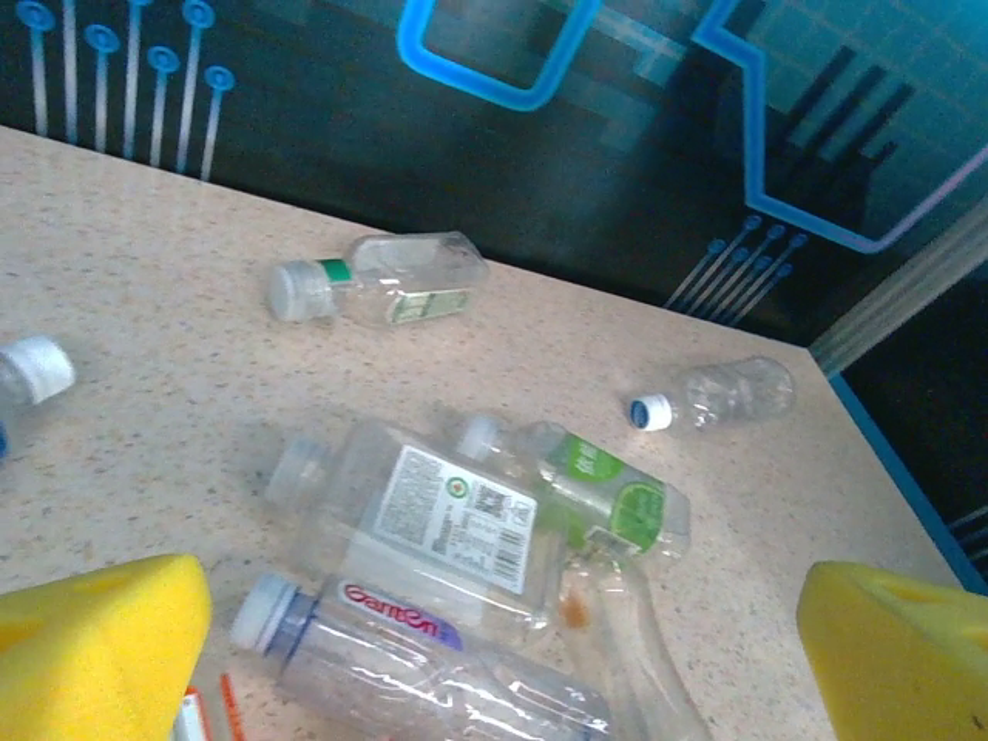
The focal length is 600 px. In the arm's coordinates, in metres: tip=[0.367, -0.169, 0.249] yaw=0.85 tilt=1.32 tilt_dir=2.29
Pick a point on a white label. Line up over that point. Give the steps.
White label: at (440, 510)
Where the gripper would land: below the picture
Offset right in the picture ≈ 0.054 m
Offset up in the picture ≈ 0.139 m
Picture right, in the arm's axes = (cos(yaw), sin(yaw)) = (cos(0.85), sin(0.85)) = (0.660, 0.751)
Picture up, in the arm's axes = (-sin(yaw), cos(yaw)) = (-0.751, 0.660)
Move = offset right * picture right + offset up * picture up = 0.054 * (0.660, 0.751) + 0.139 * (-0.751, 0.660) = (-0.069, 0.132) m
New position = tip + move = (0.367, -0.169) + (-0.069, 0.132) = (0.298, -0.037) m
Distance to move = sqrt((-0.069)^2 + 0.132^2) = 0.149 m
Lined up already (within 0.02 m)? 0.149 >= 0.02, so no
